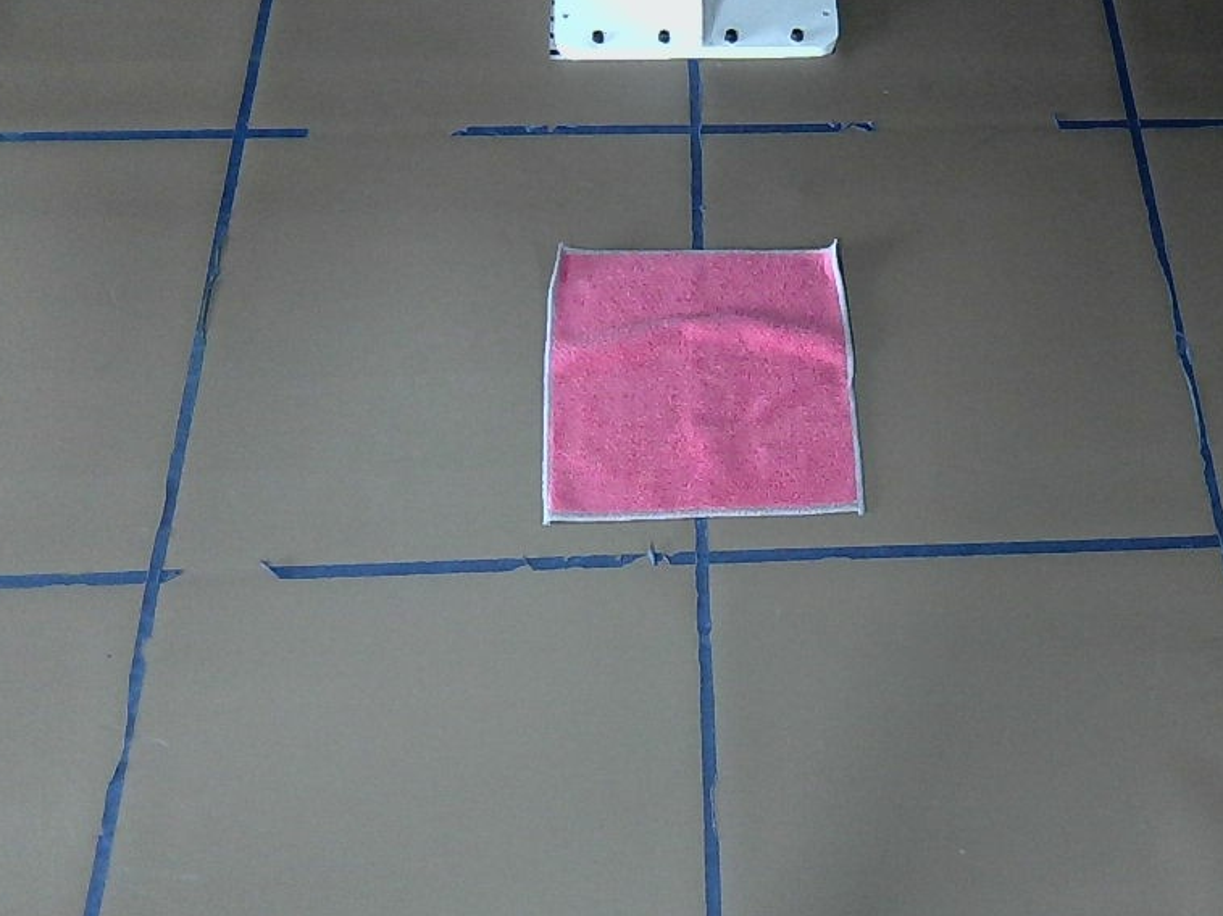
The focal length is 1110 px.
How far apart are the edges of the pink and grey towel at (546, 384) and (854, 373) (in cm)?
24.5
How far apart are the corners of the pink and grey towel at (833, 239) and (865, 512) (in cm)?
24.3
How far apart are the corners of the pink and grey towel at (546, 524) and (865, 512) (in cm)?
24.3
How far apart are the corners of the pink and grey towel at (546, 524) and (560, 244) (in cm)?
24.7
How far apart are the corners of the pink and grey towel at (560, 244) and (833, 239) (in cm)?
23.0
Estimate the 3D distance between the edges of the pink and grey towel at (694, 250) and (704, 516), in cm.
23.4
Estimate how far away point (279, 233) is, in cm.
93.1
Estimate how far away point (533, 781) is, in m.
0.768
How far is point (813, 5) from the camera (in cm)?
104.8
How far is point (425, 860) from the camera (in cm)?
74.3
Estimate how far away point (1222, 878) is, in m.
0.752
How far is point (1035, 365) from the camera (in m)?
0.917
